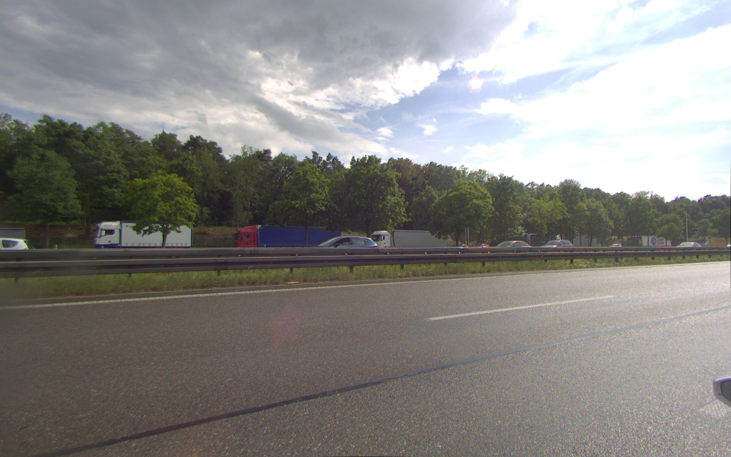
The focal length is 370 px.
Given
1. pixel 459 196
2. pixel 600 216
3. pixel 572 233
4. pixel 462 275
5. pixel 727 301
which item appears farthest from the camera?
pixel 572 233

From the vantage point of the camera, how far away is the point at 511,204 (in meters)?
57.9

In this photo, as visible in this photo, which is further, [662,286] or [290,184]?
[290,184]

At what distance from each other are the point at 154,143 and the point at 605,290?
83.8 metres

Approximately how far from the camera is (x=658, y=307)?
750cm

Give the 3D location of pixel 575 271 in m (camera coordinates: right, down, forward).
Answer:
(7.65, 1.43, 13.88)

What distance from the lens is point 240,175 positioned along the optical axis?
65565 millimetres

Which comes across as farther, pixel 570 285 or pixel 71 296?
pixel 570 285

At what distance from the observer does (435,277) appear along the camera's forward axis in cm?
1119

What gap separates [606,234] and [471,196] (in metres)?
35.1

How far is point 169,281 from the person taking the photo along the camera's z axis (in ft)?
29.1

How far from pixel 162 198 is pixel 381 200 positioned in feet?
73.5

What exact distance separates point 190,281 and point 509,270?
37.6 ft

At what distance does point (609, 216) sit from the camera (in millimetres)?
77045

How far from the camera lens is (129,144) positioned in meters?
67.6

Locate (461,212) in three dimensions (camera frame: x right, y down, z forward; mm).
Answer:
(12743, -2518, 51403)

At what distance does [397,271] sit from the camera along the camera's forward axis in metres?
12.1

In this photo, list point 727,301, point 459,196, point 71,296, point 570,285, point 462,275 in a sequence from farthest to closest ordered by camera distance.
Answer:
1. point 459,196
2. point 462,275
3. point 570,285
4. point 727,301
5. point 71,296

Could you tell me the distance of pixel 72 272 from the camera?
8.21 m

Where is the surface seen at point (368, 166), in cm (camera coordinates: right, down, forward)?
(4, -707, 4235)

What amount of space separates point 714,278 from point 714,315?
25.7 feet

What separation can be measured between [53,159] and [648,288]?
55.8 meters

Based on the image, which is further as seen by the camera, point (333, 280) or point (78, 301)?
point (333, 280)
